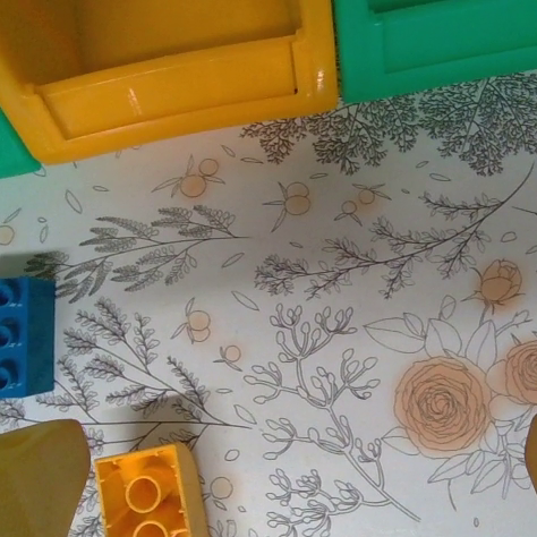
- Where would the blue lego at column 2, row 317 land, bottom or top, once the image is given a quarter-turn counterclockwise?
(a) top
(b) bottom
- (b)
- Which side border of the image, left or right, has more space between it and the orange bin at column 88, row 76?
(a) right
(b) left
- (a)
